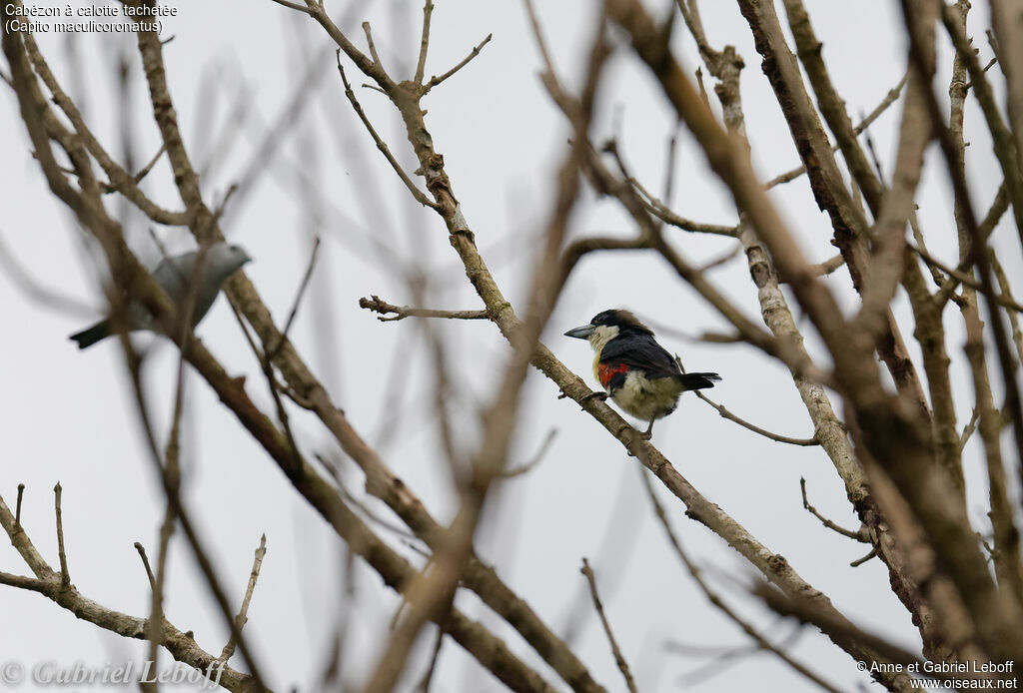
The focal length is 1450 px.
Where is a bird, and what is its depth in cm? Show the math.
Pixel: (178, 289)
Edge pixels: (78, 346), (244, 250)
Span in the image = √((244 - 78)² + (346 - 250)²) = 192 px
Real span ≈ 15.8 cm
Depth = focal length × real span / span in the image = 1450 × 15.8 / 192 = 119.3 cm
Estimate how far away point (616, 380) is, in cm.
177.9
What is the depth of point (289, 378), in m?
0.90
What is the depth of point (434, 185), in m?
1.39
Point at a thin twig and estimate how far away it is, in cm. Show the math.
Pixel: (382, 143)
Edge pixels: (337, 51), (435, 209)
Span in the image = √((435 - 337)² + (209 - 51)²) = 186 px
Real span ≈ 16.8 cm
Depth = focal length × real span / span in the image = 1450 × 16.8 / 186 = 131.0 cm
